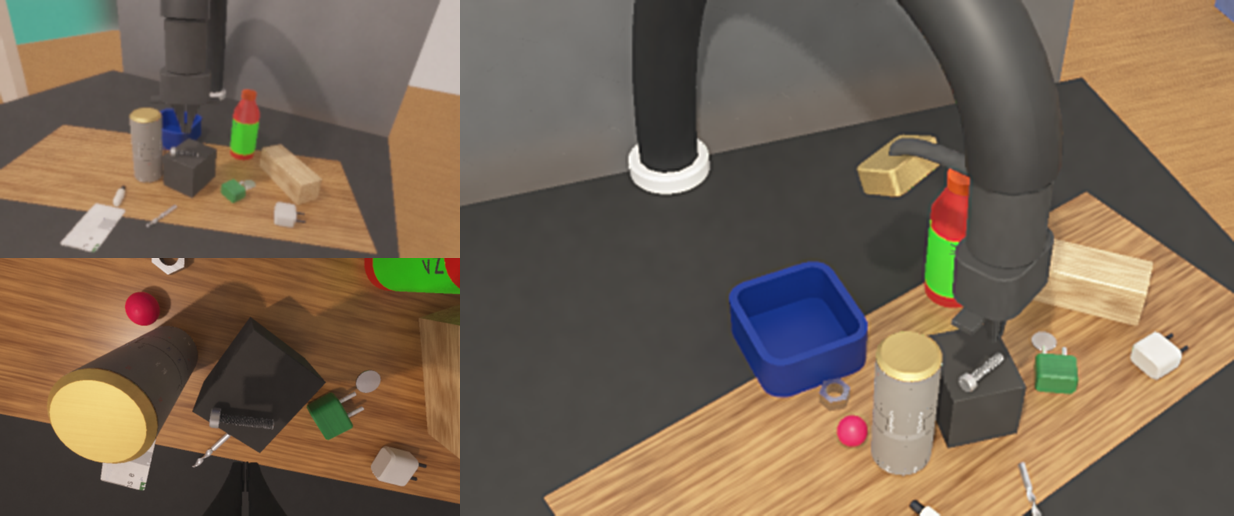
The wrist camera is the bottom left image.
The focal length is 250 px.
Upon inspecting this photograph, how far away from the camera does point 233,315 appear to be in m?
0.228

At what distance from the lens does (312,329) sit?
0.753 ft

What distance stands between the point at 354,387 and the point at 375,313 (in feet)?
0.236

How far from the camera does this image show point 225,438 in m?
0.271

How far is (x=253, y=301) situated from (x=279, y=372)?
0.266 ft

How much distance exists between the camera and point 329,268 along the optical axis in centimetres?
20.9

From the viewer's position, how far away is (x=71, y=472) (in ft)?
1.004

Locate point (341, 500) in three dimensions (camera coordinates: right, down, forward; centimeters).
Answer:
(14.1, 14.2, 30.7)

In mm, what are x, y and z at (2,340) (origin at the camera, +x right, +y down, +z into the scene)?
(-219, -45, 246)

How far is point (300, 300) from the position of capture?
0.722 feet

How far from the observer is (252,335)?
168 mm

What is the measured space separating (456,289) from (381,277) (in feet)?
0.213

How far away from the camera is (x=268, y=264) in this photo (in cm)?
21.0

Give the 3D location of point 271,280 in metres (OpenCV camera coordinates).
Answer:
(0.036, -0.092, 0.215)

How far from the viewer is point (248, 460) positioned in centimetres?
28.9

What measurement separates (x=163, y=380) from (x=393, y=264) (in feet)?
0.566

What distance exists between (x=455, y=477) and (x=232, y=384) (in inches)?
12.09

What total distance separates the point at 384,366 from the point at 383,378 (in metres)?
0.013
